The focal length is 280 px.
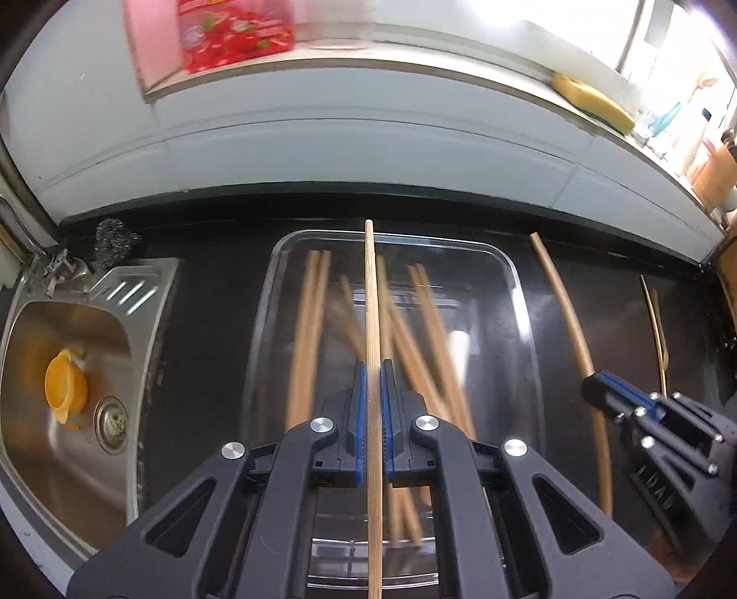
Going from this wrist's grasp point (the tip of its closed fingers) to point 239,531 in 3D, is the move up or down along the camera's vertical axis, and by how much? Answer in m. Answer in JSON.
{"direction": "down", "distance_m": 0.024}

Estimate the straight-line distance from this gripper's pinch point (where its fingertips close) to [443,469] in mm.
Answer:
72

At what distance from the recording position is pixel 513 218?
0.289 meters

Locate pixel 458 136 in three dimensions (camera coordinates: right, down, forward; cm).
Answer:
(8.4, -15.6, 22.3)

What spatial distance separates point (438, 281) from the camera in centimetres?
26.3

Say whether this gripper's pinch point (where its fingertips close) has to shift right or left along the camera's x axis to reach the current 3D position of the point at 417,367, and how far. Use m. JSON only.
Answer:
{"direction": "right", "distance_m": 0.039}

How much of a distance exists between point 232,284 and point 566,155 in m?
0.376

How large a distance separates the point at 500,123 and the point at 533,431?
0.285m

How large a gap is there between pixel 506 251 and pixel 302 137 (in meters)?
0.256

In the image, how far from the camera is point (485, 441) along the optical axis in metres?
0.203

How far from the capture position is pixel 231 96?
179 millimetres

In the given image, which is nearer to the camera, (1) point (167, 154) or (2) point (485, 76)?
(2) point (485, 76)

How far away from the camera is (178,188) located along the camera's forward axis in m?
0.261

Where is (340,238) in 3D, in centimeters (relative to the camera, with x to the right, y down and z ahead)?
(-2.4, -5.5, 23.8)

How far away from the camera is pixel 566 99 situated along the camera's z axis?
18.9 centimetres

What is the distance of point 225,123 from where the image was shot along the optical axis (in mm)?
203

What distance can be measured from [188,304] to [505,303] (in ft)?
0.999

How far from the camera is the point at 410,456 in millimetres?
71

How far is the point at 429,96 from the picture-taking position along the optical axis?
7.48 inches

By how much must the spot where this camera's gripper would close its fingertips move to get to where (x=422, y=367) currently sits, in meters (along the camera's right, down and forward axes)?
(0.043, 0.016, 0.088)

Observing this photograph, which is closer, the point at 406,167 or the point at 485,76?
the point at 485,76

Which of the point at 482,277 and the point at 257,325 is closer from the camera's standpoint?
the point at 257,325

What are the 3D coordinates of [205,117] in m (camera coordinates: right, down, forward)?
(-0.154, -0.175, 0.192)

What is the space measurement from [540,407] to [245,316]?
0.289 meters

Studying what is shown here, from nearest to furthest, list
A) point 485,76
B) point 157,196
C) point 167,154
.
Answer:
1. point 485,76
2. point 167,154
3. point 157,196

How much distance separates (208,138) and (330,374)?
25.5 centimetres

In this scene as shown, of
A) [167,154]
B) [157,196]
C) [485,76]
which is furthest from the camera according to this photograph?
[157,196]
